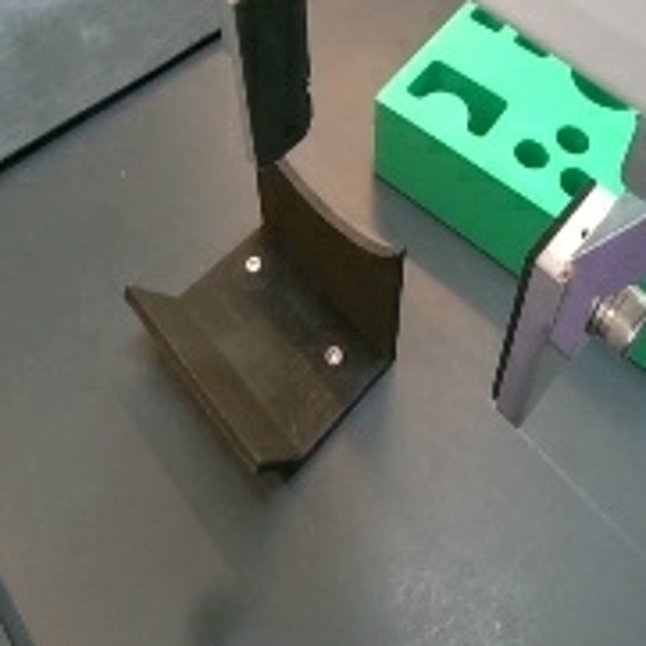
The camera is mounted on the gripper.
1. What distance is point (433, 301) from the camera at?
It's 361 mm away.
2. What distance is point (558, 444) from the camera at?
It's 310 mm away.
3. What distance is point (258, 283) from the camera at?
It's 364 mm away.
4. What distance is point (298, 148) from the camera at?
It's 434 mm away.
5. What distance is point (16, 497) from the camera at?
It's 311 mm away.
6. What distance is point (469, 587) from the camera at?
It's 276 mm away.
